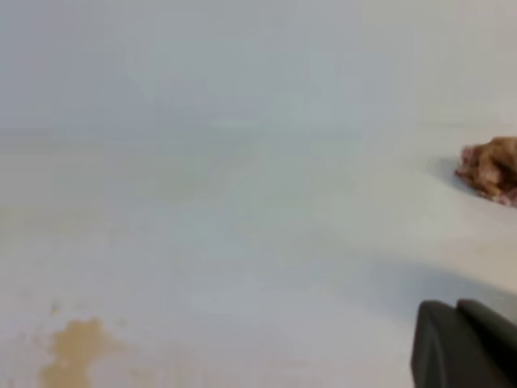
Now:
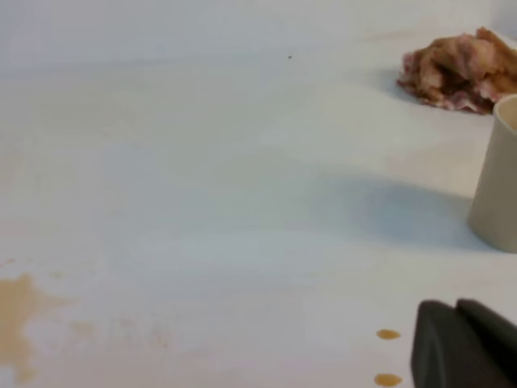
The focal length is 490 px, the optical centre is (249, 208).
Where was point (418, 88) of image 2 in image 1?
[476, 181]
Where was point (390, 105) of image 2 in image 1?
[446, 194]
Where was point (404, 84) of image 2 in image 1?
[461, 175]
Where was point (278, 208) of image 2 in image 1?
[330, 284]
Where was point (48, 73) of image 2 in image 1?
[132, 132]
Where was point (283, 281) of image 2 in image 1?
[330, 357]
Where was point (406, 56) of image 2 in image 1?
[465, 149]
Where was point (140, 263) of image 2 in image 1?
[198, 320]
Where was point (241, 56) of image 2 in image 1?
[306, 133]
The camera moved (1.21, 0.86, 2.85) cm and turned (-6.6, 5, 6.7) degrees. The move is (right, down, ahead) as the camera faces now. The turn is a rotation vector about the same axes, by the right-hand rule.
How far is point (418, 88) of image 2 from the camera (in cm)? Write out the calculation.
Match in image 1: (476, 181)
Lens distortion: small
Without the rotation = (476, 181) rotated by (6.6, -5, -6.7) degrees = (421, 102)
Parallax in y = 102 - 88 = 14 px
Pixels from centre = 102 - 208 = -106 px
Depth = (focal length * move down - pixels from centre * move ahead) / parallax = (490 * 0.86 - (-106) * 2.85) / 14 = (421.4 - (-302.1)) / 14 = 723.5 / 14 = 51.7 cm
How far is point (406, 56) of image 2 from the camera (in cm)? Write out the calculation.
Match in image 1: (465, 149)
Lens distortion: small
Without the rotation = (465, 149) rotated by (6.6, -5, -6.7) degrees = (409, 71)
Parallax in y = 71 - 56 = 15 px
Pixels from centre = 71 - 208 = -137 px
Depth = (focal length * move down - pixels from centre * move ahead) / parallax = (490 * 0.86 - (-137) * 2.85) / 15 = (421.4 - (-390.45)) / 15 = 811.85 / 15 = 54.1 cm
